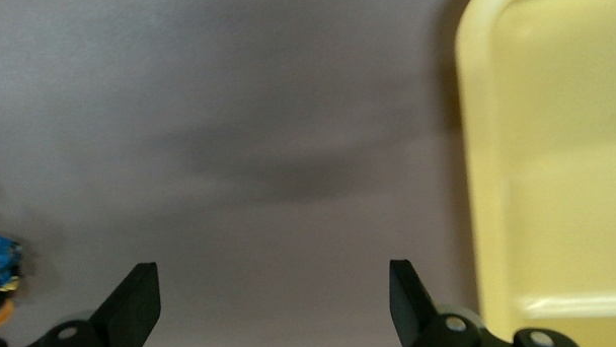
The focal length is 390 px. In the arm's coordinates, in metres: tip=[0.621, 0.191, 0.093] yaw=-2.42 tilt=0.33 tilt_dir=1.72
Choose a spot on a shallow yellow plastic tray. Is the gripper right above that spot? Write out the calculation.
Shallow yellow plastic tray: at (539, 48)
Going straight down, the gripper lands at: (308, 162)
Offset right in the picture ≈ 0.122 m
Offset up in the picture ≈ 0.075 m
Picture right, in the arm's axes = (cos(yaw), sin(yaw)) = (cos(-2.42), sin(-2.42)) = (-0.751, -0.661)
Picture up, in the arm's axes = (-sin(yaw), cos(yaw)) = (0.661, -0.751)
Move = offset right × picture right + offset up × picture up = 0.122 × (-0.751, -0.661) + 0.075 × (0.661, -0.751) = (-0.042, -0.137) m
New position = tip + move = (0.621, 0.191) + (-0.042, -0.137) = (0.579, 0.054) m
Length of the move = √((-0.042)² + (-0.137)²) = 0.143 m
Lined up (within 0.02 m)? 0.143 ≥ 0.02, so no
